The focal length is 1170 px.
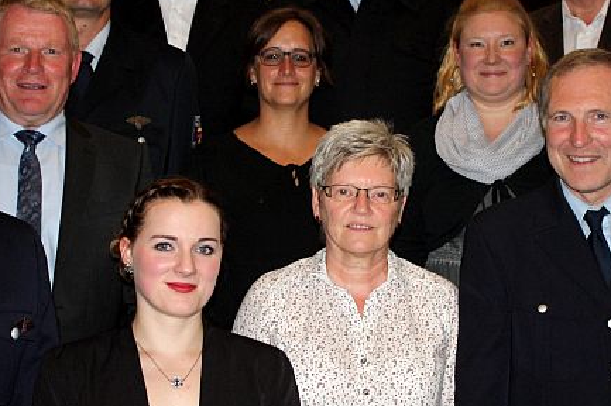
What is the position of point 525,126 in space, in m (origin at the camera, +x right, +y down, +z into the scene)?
(0.68, -0.24, 3.59)

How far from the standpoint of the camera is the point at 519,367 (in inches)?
107

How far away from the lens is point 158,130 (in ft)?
12.7

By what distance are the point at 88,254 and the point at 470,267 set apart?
3.69 ft

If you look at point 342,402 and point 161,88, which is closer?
point 342,402

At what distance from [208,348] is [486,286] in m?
0.68

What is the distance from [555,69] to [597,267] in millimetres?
509

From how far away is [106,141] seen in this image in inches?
136

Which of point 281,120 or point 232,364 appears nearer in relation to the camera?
point 232,364

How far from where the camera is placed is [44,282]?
2920 millimetres

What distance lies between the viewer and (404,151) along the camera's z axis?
3.10 m

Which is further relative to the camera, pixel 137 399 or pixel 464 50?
pixel 464 50

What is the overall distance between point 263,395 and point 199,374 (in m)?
0.16

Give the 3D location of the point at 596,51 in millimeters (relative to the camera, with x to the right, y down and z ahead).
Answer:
(721, -377, 2871)

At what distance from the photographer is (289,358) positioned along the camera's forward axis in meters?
2.89

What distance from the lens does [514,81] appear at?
367 cm

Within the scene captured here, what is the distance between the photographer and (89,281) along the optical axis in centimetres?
332

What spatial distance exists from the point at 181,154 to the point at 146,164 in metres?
0.46

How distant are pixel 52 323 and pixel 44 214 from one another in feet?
1.79

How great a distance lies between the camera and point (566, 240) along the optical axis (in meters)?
2.77

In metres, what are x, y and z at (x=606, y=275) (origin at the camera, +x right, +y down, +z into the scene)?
(0.72, 0.17, 2.76)
